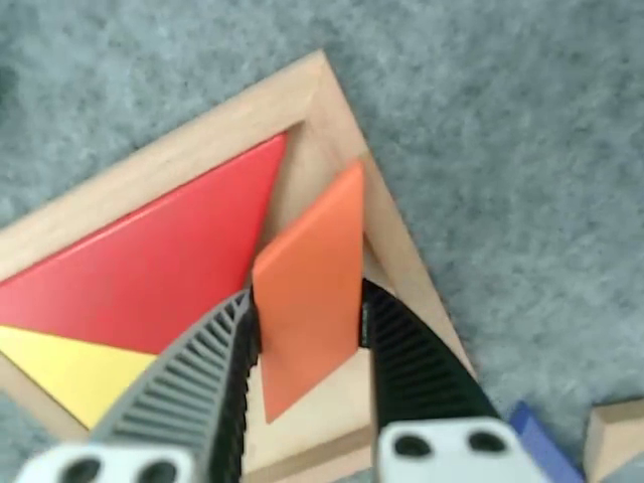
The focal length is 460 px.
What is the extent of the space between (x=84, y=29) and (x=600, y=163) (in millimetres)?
130

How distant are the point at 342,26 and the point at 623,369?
5.54 inches

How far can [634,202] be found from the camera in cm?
12.5

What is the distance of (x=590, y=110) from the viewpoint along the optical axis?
0.374ft

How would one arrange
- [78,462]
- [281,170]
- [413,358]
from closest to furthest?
1. [78,462]
2. [413,358]
3. [281,170]

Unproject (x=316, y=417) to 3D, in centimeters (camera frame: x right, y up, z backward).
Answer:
(0.2, -6.0, -15.5)

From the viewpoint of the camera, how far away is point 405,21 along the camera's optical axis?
4.23 inches

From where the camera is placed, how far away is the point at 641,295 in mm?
138

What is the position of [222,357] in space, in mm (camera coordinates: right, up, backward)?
(-18, -25, -96)

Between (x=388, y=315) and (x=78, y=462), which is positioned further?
(x=388, y=315)

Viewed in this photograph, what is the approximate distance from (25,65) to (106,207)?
0.037 meters

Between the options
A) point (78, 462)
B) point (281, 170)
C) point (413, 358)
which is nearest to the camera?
point (78, 462)

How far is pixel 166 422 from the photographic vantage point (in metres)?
0.081

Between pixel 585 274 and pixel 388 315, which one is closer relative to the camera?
pixel 388 315

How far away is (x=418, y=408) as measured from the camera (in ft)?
0.269

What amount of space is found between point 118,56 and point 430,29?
0.237 feet

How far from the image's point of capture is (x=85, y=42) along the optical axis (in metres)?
0.103

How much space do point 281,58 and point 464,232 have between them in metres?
0.070

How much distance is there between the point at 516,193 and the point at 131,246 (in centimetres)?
10.4

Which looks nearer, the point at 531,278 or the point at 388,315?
the point at 388,315

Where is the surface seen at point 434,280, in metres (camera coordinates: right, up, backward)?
(0.038, -0.013, -0.141)

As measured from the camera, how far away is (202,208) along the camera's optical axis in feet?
0.371

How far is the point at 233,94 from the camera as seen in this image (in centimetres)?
10.7
